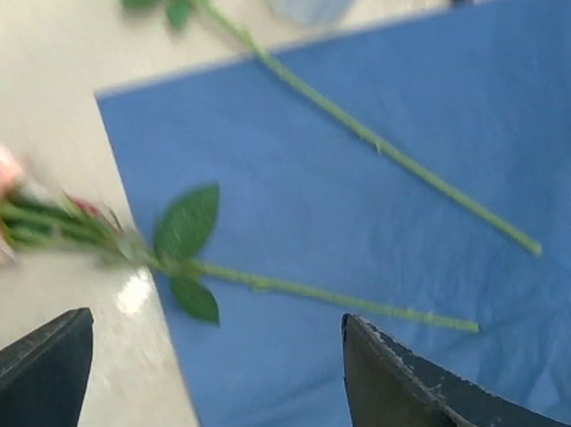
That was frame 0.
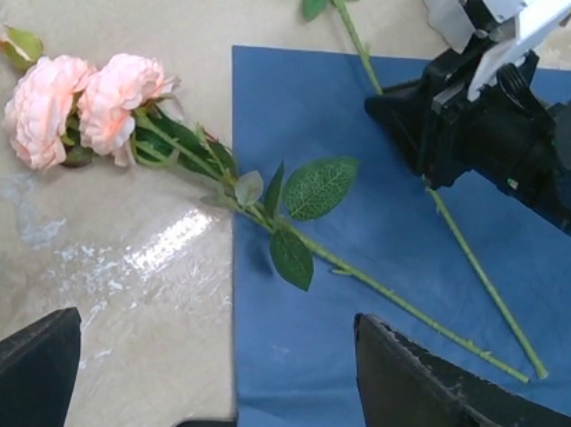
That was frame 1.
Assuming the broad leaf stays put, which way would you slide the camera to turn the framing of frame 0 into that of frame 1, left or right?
left
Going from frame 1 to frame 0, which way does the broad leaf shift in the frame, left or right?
left
